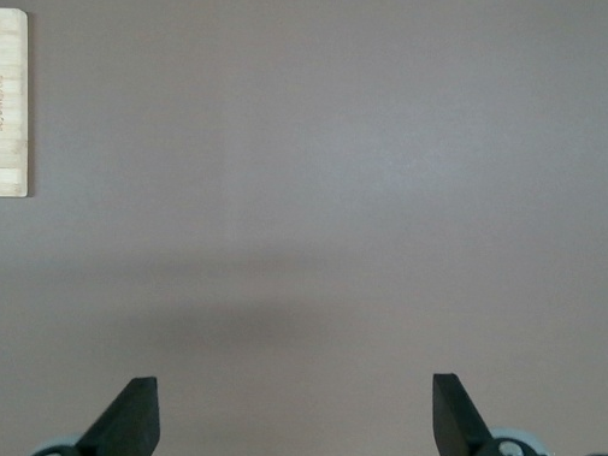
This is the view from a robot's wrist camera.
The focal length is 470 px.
<question>Is the spot at pixel [462, 268] nearer than 110 centimetres to the camera or not?
[A] Yes [B] No</question>
<answer>[A]</answer>
<question>Where along the depth axis is the spot at pixel [295, 258], counting from the camera?
[A] 120.3 centimetres [B] 235.1 centimetres [C] 61.6 centimetres</question>
<answer>[C]</answer>
<question>Need depth of the spot at pixel [122, 64] from the camera.
[A] 28.3 centimetres [B] 60.8 centimetres</question>
<answer>[B]</answer>
<question>Need depth of the spot at pixel [490, 191] from the camera.
[A] 59.9 centimetres [B] 37.6 centimetres</question>
<answer>[A]</answer>
<question>How far into the scene is the spot at pixel [28, 430], counting from the camera?
[A] 64.6 centimetres [B] 136.1 centimetres</question>
<answer>[A]</answer>
<question>please estimate depth for the spot at pixel [257, 60]
[A] 60.0 centimetres [B] 28.9 centimetres</question>
<answer>[A]</answer>
